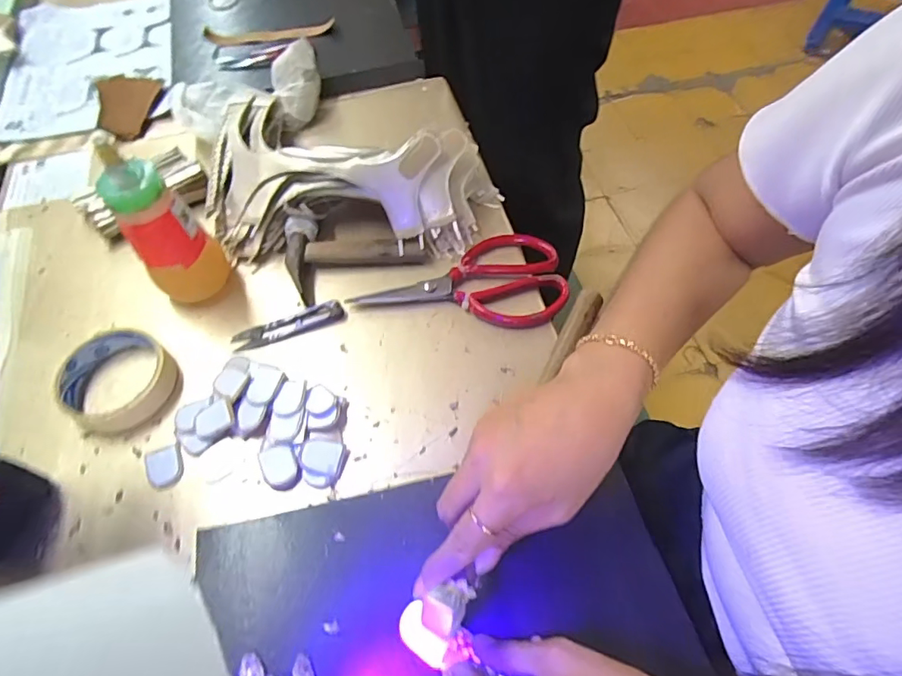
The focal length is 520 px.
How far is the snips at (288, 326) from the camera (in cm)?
46.6
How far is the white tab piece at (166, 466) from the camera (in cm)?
40.6
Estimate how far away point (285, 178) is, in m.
0.49
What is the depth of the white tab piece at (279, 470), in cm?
39.9
